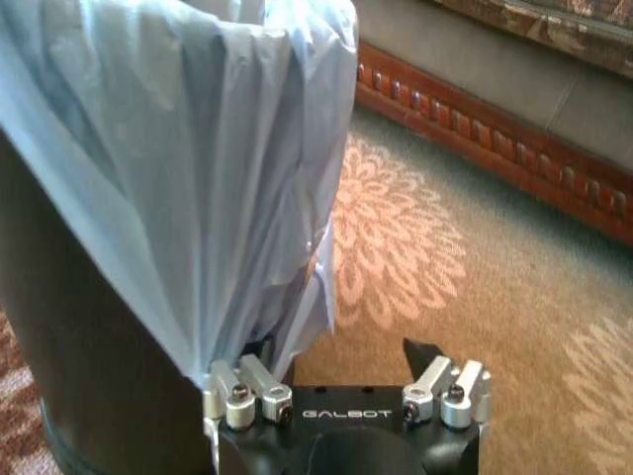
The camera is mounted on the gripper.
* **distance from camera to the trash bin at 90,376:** 7.2 inches
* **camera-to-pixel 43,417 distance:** 10.3 inches
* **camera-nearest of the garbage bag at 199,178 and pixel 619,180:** the garbage bag at 199,178
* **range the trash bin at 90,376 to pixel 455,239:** 21.8 inches
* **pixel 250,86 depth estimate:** 4.8 inches
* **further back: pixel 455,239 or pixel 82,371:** pixel 455,239
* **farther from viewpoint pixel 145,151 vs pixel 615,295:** pixel 615,295
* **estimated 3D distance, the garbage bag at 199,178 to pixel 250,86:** 1.3 inches
